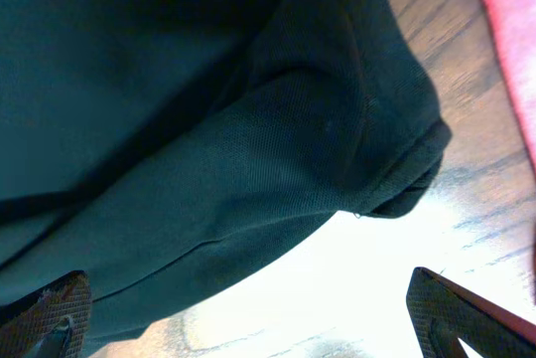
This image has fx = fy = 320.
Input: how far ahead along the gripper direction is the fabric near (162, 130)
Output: About 8.3 centimetres, forward only.
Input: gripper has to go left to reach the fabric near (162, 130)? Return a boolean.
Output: True
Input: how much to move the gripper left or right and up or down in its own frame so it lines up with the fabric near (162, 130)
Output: Move the gripper 4.2 centimetres left and 2.6 centimetres up.
